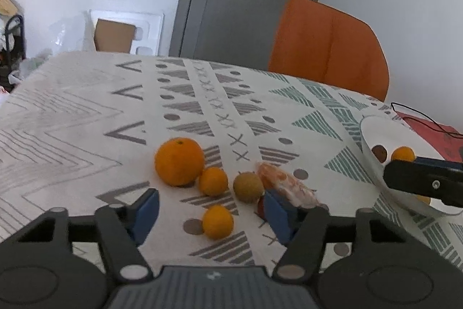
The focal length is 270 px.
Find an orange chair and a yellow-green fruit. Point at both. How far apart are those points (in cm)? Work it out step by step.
Orange chair: at (327, 48), depth ≈ 77.3 cm
Yellow-green fruit: at (248, 187), depth ≈ 22.0 cm
Gap across the image ≈ 45.5 cm
Depth gap = 77.3 − 22.0 = 55.3 cm
Total distance = √(gap across the image² + depth gap²) = √(45.5² + 55.3²) = 71.6 cm
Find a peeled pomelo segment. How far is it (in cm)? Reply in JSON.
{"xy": [288, 185], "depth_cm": 23.3}
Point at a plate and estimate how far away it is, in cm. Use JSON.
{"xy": [374, 128], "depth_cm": 35.7}
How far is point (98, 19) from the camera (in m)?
1.400
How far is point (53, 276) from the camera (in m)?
0.051
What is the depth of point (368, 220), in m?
0.081
